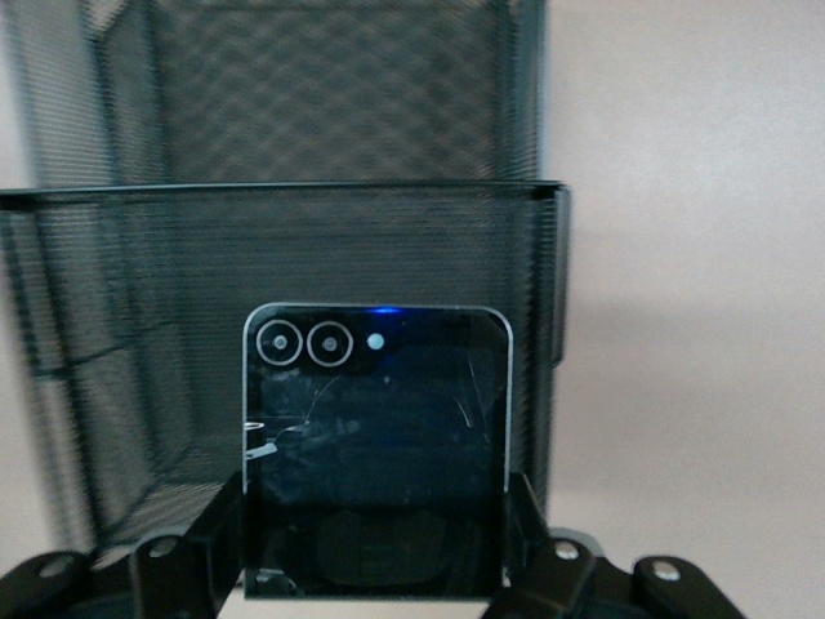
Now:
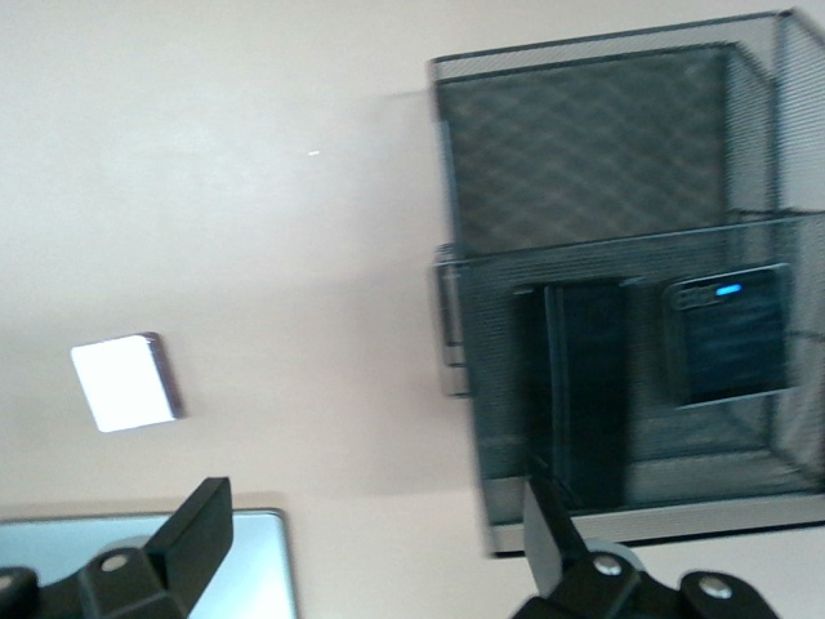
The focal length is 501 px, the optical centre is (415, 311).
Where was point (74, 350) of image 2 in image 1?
out of view
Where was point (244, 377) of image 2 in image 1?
out of view
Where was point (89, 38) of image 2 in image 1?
out of view
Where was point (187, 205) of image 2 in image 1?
out of view
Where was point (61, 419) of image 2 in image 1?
out of view
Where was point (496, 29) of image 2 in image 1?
out of view
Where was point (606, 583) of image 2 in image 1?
on the gripper
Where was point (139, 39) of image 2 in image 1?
out of view
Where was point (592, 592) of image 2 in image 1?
on the gripper
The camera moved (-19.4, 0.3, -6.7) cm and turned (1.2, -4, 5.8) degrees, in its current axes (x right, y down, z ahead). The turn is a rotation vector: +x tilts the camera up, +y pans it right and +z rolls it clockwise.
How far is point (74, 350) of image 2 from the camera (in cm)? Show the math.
Same point in image 1: out of view, so can't triangulate
Depth ~ 46.5 cm
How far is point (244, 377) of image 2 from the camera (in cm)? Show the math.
Same point in image 1: out of view, so can't triangulate
Depth ~ 46.7 cm
